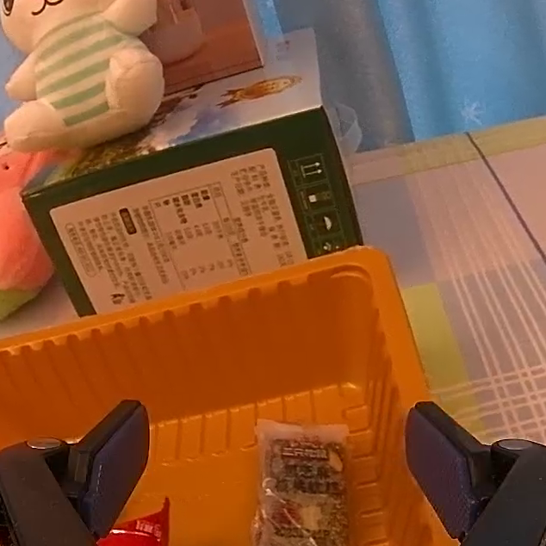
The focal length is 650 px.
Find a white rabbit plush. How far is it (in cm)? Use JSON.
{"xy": [82, 27], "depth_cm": 37.9}
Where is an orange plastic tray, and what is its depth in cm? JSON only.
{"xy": [194, 345], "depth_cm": 33.5}
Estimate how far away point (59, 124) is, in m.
0.391
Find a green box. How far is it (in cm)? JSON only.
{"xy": [194, 225], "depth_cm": 39.7}
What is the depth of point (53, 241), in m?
0.408
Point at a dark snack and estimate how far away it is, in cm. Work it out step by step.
Position in the image: (301, 492)
Edges: (256, 505), (347, 511)
Span in the image = sqrt((347 - 256)**2 + (511 - 505)**2) = 91 px
Actual span ~ 3.8 cm
Depth = focal length * actual span / span in the image = 650 * 3.8 / 91 = 27.1 cm
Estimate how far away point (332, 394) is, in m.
0.336
